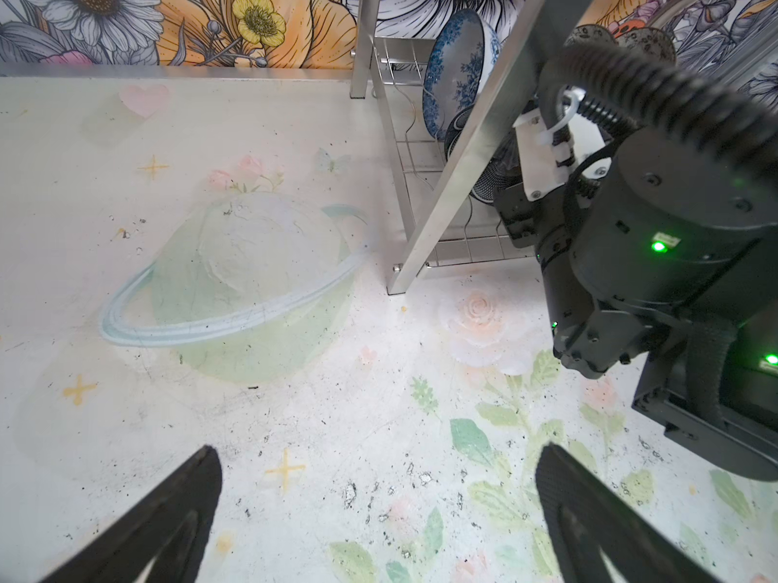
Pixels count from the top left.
Would you say the blue floral bowl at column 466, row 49 is less than 800 millimeters from the gripper's fingertips? Write 1 for yes and 0 for no.

1

